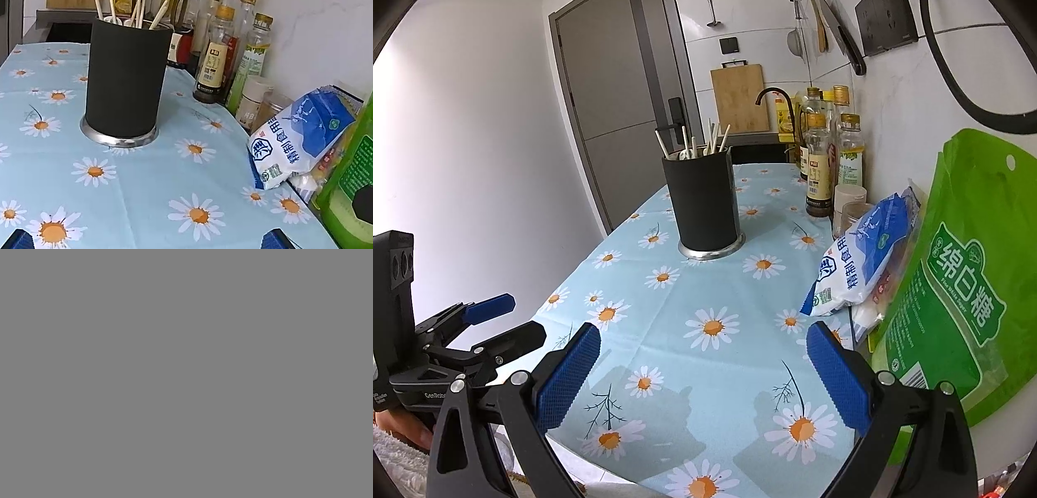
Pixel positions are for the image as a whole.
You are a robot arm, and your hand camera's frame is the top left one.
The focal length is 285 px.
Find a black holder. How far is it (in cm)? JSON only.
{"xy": [124, 80], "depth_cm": 35.0}
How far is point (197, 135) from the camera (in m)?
0.45
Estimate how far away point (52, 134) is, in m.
0.40
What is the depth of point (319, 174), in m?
0.34
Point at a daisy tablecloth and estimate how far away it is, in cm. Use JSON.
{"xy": [130, 205], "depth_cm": 30.6}
